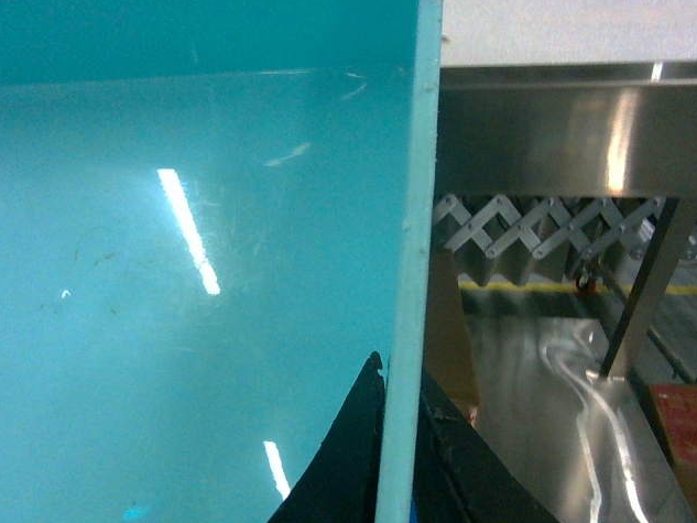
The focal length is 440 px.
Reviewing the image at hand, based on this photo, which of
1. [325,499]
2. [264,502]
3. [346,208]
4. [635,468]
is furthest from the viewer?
[635,468]

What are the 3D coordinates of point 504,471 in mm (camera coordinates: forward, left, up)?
(66, -24, -32)

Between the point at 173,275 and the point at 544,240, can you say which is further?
the point at 544,240

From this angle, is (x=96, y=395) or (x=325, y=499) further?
(x=96, y=395)

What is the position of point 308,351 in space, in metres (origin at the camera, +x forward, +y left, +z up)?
(0.154, 0.014, -0.032)

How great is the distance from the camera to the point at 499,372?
101.4cm

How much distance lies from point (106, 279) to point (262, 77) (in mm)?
107

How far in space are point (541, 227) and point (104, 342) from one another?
3.607 feet

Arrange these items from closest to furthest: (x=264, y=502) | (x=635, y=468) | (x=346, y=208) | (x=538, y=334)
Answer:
(x=264, y=502)
(x=346, y=208)
(x=635, y=468)
(x=538, y=334)

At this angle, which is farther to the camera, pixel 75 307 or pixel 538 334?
pixel 538 334

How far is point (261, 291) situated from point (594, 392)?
99.7 centimetres

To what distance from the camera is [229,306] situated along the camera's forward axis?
166 mm

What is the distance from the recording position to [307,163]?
176 mm

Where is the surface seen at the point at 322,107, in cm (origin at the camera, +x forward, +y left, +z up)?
(18.3, 1.1, 6.4)

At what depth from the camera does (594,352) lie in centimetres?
102.8

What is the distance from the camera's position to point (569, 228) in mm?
1074

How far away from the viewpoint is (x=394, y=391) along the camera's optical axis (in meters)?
0.077

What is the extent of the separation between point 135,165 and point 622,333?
39.02 inches

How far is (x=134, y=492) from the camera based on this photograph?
0.479 feet

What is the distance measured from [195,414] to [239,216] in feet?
0.246

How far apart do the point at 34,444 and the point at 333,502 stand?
0.490 feet

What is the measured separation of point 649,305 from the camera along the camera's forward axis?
854 millimetres

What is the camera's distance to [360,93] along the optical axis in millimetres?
183
